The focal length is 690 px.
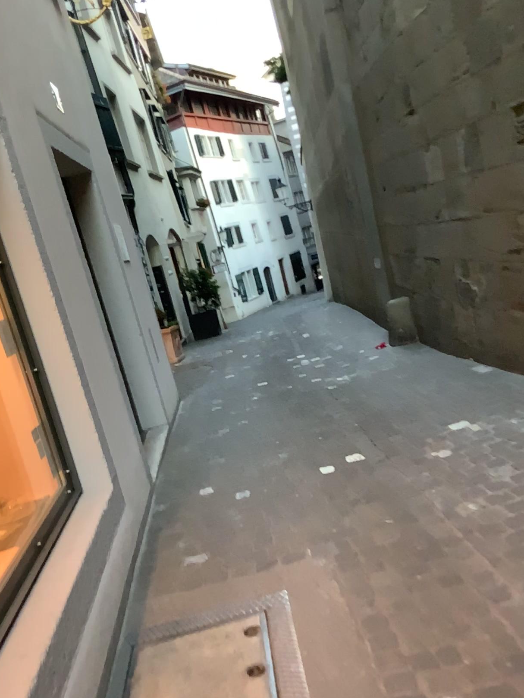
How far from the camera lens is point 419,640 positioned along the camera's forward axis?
6.91 ft

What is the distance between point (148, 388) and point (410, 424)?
1.89m

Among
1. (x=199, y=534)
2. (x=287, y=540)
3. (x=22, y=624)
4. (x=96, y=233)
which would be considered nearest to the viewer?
(x=22, y=624)

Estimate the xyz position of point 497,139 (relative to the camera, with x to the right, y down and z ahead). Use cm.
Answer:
(141, -125, 414)

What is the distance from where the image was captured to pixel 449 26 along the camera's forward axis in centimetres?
449

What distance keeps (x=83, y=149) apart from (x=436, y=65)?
253 cm

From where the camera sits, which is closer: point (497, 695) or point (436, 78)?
point (497, 695)

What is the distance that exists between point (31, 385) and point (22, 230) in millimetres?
672

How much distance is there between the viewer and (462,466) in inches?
133

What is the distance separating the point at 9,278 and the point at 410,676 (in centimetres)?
220

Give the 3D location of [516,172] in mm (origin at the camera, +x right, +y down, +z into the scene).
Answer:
(1487, -1032, 4034)

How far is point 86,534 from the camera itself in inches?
102

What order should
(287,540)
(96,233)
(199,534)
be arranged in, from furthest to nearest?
(96,233) → (199,534) → (287,540)

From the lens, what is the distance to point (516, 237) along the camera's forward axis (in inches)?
166

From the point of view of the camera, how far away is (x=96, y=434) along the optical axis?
10.5 ft

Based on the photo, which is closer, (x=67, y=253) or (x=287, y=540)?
(x=287, y=540)

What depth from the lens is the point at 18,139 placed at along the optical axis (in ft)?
9.93

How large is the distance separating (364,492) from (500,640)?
1352 millimetres

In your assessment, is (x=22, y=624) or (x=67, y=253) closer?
(x=22, y=624)

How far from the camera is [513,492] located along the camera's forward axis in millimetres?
2935

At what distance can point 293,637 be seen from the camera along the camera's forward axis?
226 centimetres

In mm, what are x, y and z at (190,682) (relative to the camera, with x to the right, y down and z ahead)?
(-226, 1053, 2147)

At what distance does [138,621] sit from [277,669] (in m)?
0.70
